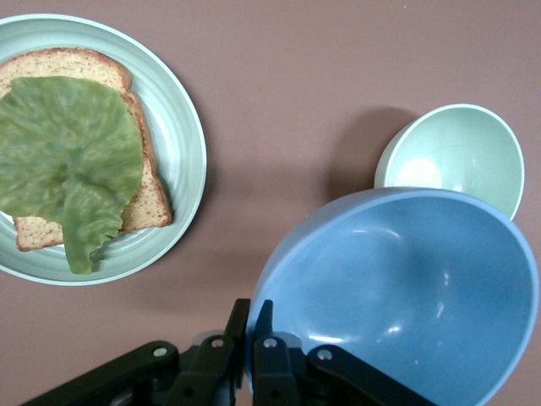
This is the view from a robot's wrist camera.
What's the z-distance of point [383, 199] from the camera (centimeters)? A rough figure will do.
12 cm.
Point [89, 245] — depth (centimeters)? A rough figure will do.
25 cm.
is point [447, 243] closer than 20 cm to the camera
Yes.
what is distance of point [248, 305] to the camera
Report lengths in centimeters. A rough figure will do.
16 cm.
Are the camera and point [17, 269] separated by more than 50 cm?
No.
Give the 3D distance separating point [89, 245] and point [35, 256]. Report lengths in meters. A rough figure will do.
0.05 m.
